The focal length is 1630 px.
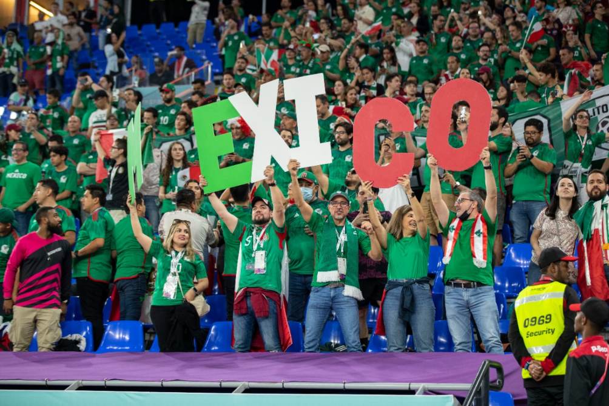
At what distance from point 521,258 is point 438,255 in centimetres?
97

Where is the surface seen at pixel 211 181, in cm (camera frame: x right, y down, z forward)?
(-86, -20, 1527)

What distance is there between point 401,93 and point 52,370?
12697mm

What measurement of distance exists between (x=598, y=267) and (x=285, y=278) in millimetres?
2909

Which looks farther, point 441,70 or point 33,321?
point 441,70

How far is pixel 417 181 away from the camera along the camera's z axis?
65.7 ft

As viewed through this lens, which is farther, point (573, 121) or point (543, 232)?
point (573, 121)

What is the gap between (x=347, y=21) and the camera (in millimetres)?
31234

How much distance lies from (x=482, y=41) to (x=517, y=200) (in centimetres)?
894

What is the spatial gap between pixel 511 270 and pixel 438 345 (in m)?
2.46

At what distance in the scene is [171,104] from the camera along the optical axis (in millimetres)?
25953

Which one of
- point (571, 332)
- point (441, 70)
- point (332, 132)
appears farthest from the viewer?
point (441, 70)

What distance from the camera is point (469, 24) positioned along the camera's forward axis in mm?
26859

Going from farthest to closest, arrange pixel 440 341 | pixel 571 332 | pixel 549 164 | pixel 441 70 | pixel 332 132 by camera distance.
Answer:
pixel 441 70
pixel 332 132
pixel 549 164
pixel 440 341
pixel 571 332

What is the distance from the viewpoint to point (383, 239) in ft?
48.0

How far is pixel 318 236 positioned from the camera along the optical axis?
14.9m

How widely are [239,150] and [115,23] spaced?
731 inches

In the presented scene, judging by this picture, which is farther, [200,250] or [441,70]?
[441,70]

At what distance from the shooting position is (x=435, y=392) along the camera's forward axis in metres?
10.7

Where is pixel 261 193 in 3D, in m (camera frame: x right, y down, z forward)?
(-0.45, -0.09, 17.06)

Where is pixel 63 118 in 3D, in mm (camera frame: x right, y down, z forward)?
(-4217, -1478, 28656)

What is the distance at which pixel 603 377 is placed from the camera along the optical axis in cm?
954

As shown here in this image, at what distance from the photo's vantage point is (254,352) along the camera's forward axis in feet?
45.5
